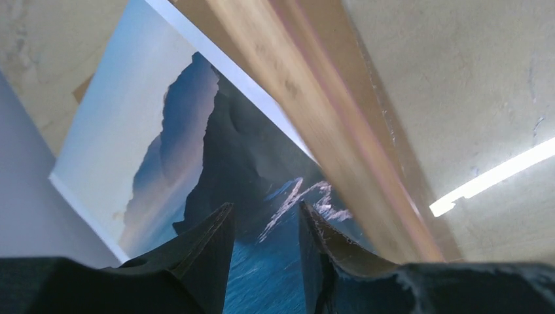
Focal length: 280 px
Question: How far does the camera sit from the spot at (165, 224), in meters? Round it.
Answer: Depth: 0.32 meters.

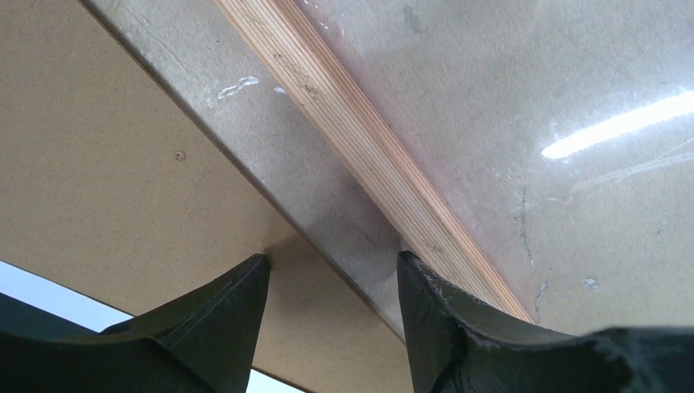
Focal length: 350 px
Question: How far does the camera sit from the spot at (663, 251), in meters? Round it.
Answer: Depth: 0.15 meters.

